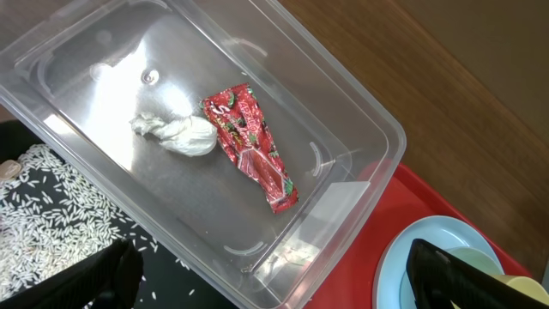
max dimension of the red-and-white wrapper near [252, 146]: 13.6 centimetres
the red-and-white wrapper near [252, 146] measured width: 4.6 centimetres
depth at the white tissue near [175, 134]: 24.7 centimetres
farther item, the red-and-white wrapper near [252, 146] vs the tub near [359, 112]: the red-and-white wrapper
